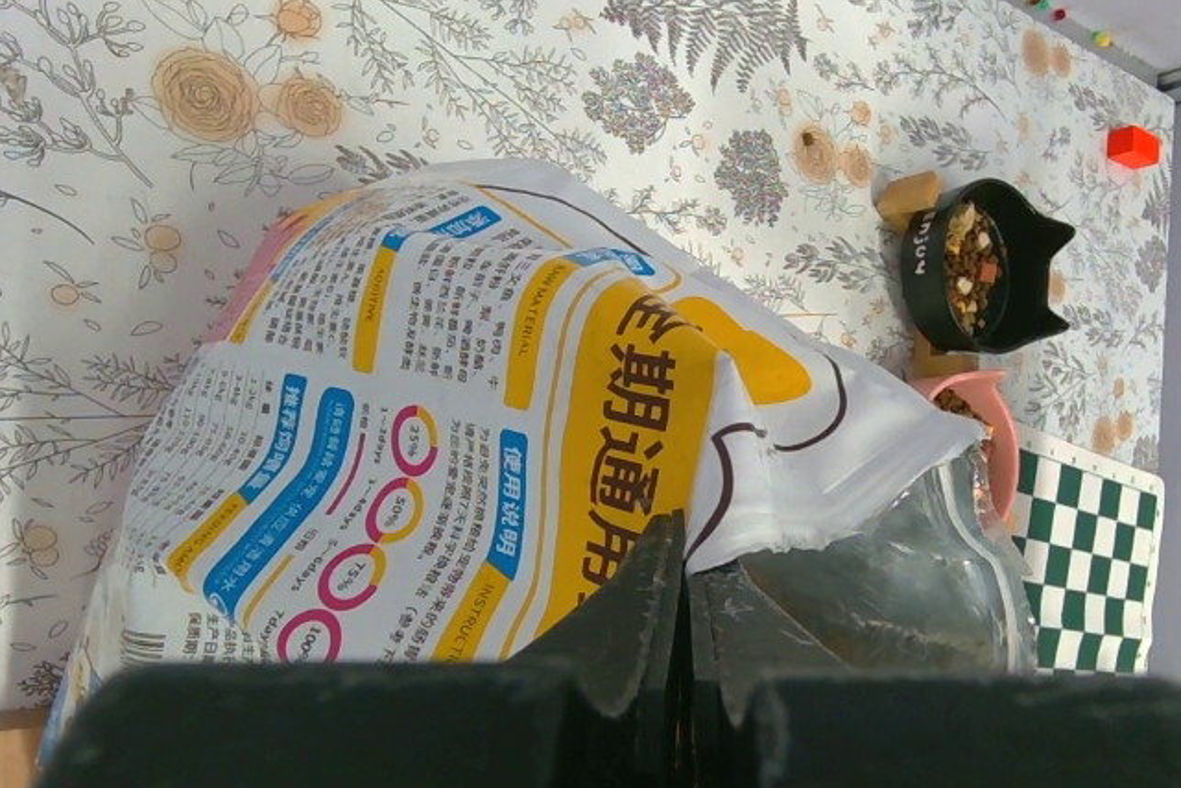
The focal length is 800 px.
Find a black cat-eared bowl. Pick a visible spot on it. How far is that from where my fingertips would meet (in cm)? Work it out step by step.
Where the fingertips would meet: pixel (684, 531), depth ~ 14.9 cm
Black cat-eared bowl: pixel (1032, 233), depth ~ 59.8 cm
Ahead = object depth - fingertip depth = 59.8 - 14.9 = 44.9 cm
Right of the fingertips ~ 25.7 cm
Down from the fingertips ~ -16.8 cm
Straight-line distance = sqrt(ahead**2 + right**2 + down**2) = sqrt(44.9**2 + 25.7**2 + (-16.8)**2) = 54.4 cm
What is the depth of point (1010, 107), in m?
0.666
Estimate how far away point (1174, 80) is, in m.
0.834
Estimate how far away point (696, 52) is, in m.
0.486
